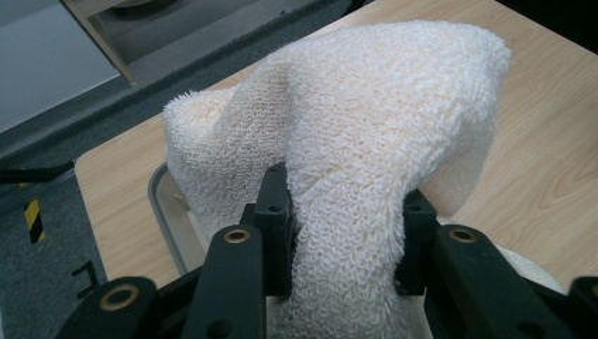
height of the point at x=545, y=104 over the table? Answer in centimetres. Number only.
0.0
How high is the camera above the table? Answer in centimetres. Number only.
38.8
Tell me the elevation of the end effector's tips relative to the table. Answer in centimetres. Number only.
28.5
